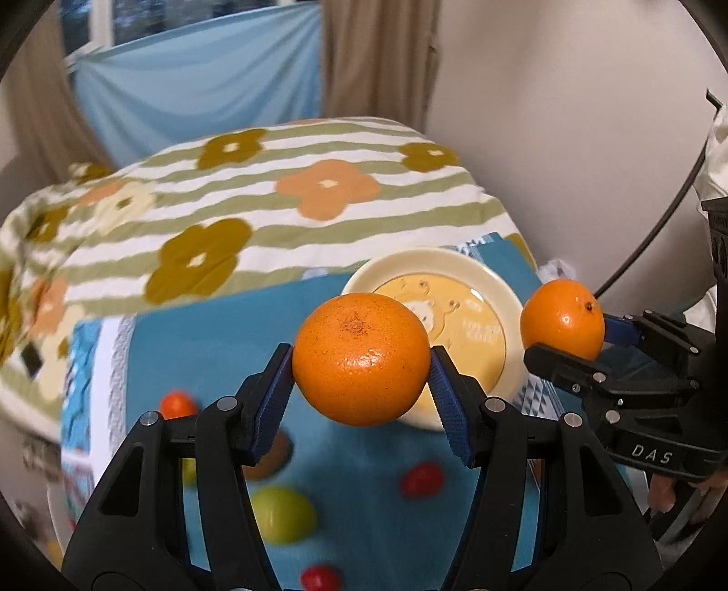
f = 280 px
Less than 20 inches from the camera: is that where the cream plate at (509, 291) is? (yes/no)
Yes
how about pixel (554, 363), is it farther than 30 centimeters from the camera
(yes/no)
No
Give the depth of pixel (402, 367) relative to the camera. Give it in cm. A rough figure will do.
10 centimeters, roughly.
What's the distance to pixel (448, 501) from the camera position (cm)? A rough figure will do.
Maybe 17 centimeters.
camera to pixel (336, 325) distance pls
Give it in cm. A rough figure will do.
10 centimeters or so.
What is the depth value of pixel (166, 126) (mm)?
It's roughly 987 millimeters from the lens.
